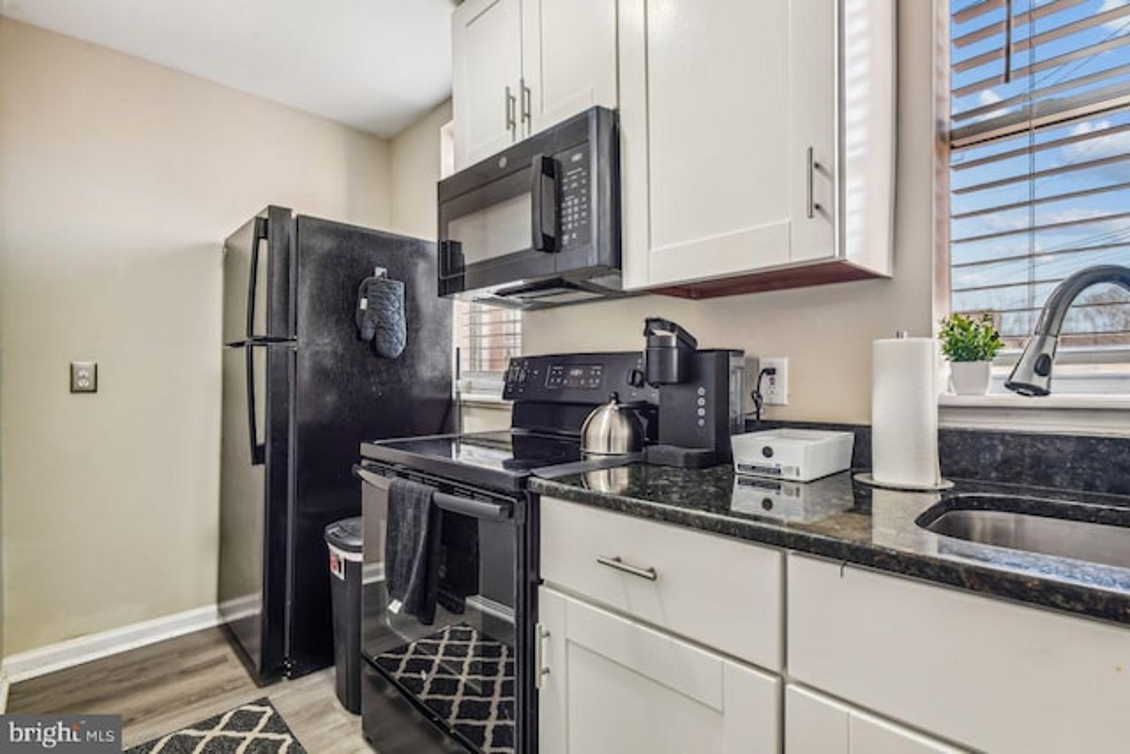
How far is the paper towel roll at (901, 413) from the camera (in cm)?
113.5
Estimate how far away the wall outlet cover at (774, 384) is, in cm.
153.4
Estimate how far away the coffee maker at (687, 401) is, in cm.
141.2
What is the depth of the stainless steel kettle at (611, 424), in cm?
153.2
